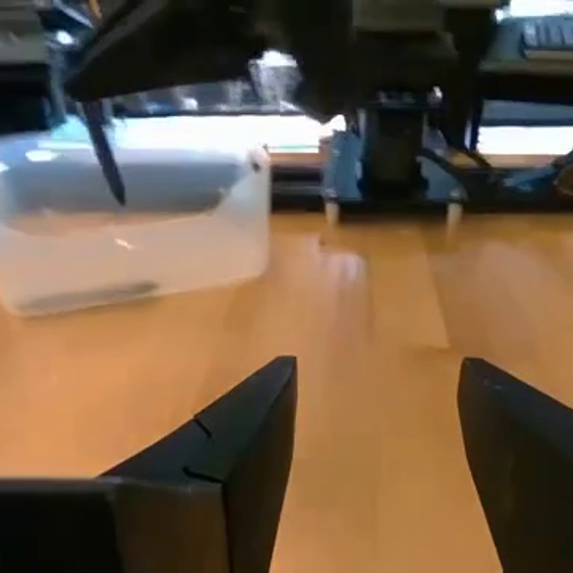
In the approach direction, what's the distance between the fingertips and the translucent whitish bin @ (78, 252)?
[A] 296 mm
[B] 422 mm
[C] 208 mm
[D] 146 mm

C

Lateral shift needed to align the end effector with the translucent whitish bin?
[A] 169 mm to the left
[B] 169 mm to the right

A

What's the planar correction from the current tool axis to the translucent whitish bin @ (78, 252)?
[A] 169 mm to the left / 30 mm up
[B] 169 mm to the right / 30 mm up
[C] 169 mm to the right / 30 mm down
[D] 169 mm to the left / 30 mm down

D

